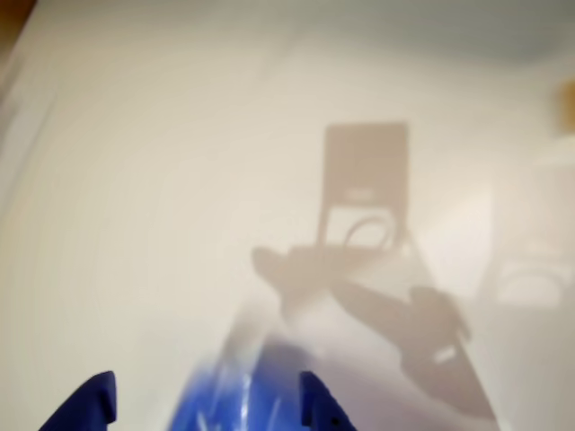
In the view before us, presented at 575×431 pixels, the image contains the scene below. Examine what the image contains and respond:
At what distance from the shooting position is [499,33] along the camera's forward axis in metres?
0.181

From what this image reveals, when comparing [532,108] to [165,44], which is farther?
[165,44]

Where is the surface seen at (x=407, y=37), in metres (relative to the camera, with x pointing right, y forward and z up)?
(0.076, 0.196, 0.115)

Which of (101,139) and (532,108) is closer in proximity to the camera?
(532,108)

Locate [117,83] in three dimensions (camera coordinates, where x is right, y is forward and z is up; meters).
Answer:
(-0.140, 0.259, 0.113)

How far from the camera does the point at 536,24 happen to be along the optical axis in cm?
17.5

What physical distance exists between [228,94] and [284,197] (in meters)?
0.088

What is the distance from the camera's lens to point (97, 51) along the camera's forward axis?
26.9cm

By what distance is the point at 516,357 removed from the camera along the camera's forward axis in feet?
0.531

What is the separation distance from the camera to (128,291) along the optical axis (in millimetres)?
231

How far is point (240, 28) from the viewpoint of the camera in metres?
0.230

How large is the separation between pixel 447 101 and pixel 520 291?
0.114m

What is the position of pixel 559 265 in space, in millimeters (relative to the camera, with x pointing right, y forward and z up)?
(143, 161, -24)

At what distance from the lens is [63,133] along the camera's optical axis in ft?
0.885

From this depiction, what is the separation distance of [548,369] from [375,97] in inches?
7.01

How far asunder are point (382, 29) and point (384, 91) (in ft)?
0.136

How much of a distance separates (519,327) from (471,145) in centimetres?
10.2

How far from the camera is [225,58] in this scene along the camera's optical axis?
23.2 cm

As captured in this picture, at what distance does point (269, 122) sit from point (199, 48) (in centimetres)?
8.5

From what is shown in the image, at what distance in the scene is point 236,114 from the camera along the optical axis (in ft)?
0.739
